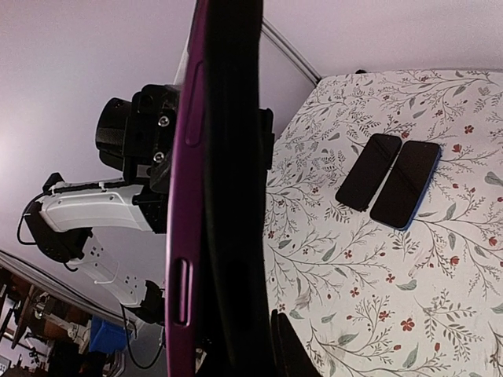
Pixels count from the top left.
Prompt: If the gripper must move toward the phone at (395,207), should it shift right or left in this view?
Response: right

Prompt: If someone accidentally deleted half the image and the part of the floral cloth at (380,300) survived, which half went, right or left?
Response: left

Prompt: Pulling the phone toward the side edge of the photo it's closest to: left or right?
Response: right

